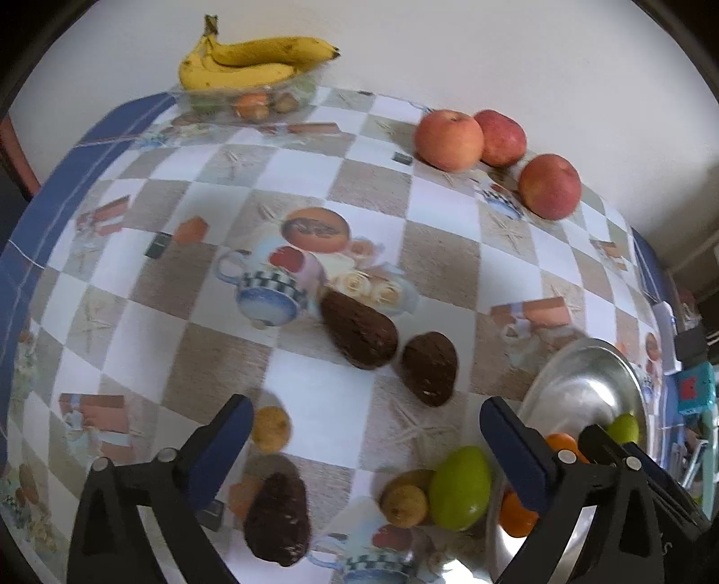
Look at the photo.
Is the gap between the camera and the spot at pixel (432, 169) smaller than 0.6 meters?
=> yes
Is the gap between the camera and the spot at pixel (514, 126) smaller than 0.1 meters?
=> no
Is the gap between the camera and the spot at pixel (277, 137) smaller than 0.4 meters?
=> yes
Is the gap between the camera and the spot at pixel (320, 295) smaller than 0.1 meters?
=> no
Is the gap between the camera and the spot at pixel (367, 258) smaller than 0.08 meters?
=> no
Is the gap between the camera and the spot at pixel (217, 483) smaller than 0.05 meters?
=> no
